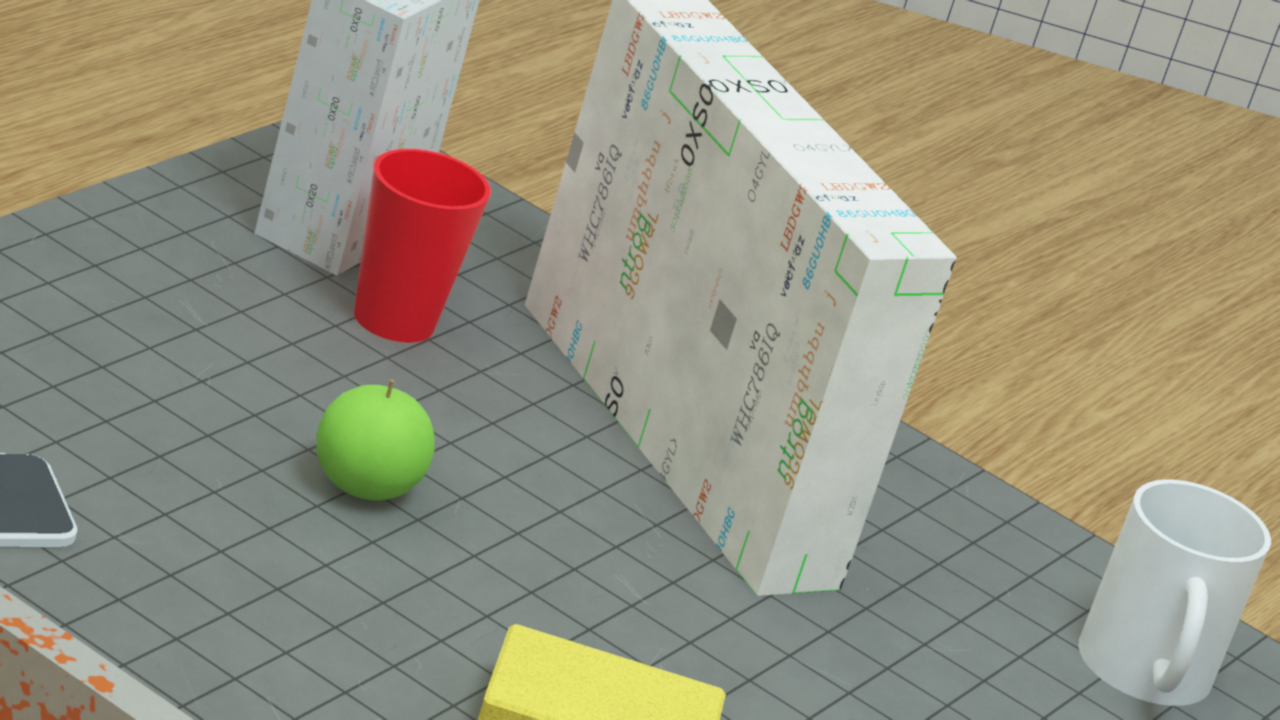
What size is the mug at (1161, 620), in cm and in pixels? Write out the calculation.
Physical size ≈ 12.1 cm
Edge pixels: (1132, 695), (1214, 490)
Apparent size = √((1214 − 1132)² + (695 − 490)²) = 221 px
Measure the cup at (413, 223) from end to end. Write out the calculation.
Physical size ≈ 10.9 cm
Edge pixels: (370, 332), (442, 154)
Apparent size = √((442 − 370)² + (332 − 154)²) = 192 px
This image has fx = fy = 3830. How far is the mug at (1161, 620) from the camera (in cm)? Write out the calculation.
Depth = focal length × physical size / apparent size = 3830 × 12.1 / 221 = 209.7 cm
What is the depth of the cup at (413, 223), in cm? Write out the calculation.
Depth = focal length × physical size / apparent size = 3830 × 10.9 / 192 = 217.4 cm
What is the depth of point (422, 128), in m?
2.237
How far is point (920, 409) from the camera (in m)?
3.702
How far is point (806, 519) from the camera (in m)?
2.028
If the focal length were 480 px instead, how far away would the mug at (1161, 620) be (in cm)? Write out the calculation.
Depth = focal length × physical size / apparent size = 480 × 12.1 / 221 = 26.3 cm
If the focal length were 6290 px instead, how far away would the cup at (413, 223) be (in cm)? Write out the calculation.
Depth = focal length × physical size / apparent size = 6290 × 10.9 / 192 = 357.1 cm
